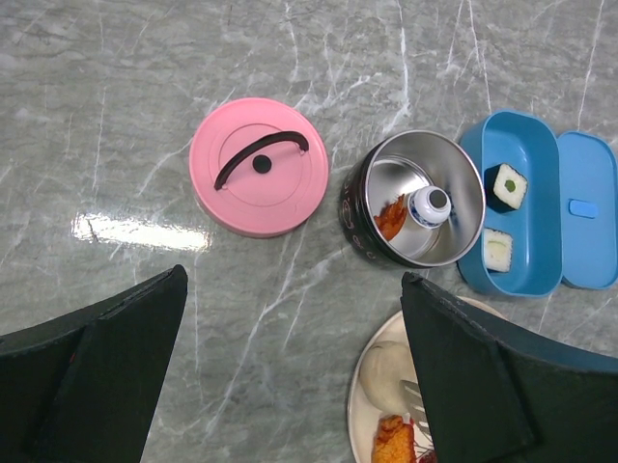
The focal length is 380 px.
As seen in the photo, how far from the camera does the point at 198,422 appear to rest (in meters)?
0.303

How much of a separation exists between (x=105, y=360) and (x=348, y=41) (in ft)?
1.272

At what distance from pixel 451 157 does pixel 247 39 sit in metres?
0.222

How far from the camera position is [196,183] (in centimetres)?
30.8

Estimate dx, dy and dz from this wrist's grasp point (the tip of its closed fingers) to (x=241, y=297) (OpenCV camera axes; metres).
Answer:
(-0.051, 0.037, 0.176)

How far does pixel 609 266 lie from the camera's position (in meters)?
0.442

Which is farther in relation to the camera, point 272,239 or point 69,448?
point 272,239

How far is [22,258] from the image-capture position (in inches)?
11.14

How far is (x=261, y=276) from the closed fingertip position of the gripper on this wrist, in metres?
0.187

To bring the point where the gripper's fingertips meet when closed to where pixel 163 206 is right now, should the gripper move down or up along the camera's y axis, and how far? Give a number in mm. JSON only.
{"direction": "up", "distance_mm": 41}

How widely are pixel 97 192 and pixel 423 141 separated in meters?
0.279

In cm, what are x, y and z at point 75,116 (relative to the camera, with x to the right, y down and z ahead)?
(-19.0, -9.7, 30.7)

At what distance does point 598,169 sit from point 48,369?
22.42 inches

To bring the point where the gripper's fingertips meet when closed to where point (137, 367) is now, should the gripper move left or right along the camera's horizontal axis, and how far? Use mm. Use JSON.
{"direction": "left", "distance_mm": 44}

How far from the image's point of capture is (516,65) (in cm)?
45.4

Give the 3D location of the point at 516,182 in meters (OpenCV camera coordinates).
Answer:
(0.219, -0.054, 0.394)

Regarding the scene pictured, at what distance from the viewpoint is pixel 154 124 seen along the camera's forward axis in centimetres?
32.4

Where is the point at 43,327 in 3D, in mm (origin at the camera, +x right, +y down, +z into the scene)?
(-62, 22, 88)

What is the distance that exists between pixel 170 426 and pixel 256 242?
16.3cm

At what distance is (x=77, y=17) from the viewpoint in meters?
0.317

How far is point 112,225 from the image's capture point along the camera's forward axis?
0.304m

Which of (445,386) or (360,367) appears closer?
(445,386)

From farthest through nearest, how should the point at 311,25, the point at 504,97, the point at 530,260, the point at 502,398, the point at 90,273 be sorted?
the point at 504,97
the point at 530,260
the point at 311,25
the point at 90,273
the point at 502,398

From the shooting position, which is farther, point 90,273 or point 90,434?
point 90,273

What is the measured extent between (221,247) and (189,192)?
55 millimetres

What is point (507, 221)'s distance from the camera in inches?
16.19

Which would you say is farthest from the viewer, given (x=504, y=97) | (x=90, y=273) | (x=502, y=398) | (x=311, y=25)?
(x=504, y=97)
